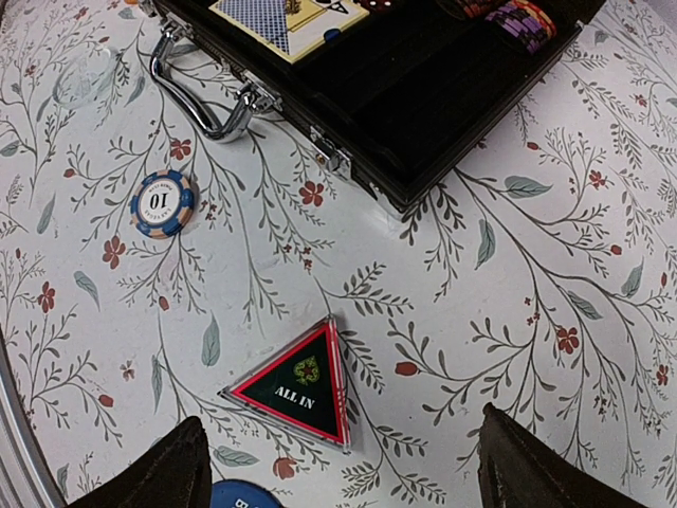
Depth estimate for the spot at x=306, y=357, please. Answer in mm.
Approx. 166 mm
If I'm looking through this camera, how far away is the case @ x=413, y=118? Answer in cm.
Approx. 17.6 cm
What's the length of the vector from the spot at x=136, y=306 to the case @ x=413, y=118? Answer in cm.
Approx. 18.0 cm
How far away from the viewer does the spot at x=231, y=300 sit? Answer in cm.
Approx. 17.7 cm
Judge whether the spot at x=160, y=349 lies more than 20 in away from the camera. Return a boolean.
False
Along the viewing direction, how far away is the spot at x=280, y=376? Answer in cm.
Approx. 16.4 cm
